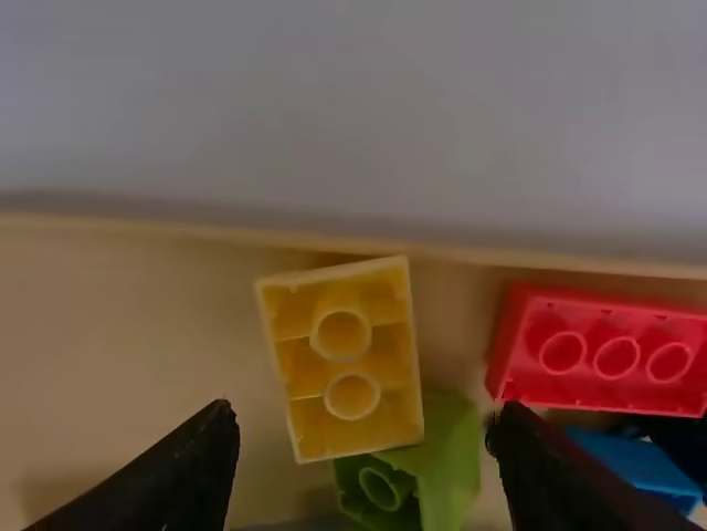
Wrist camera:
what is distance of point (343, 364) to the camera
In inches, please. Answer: 3.9 inches
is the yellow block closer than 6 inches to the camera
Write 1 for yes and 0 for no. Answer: 1
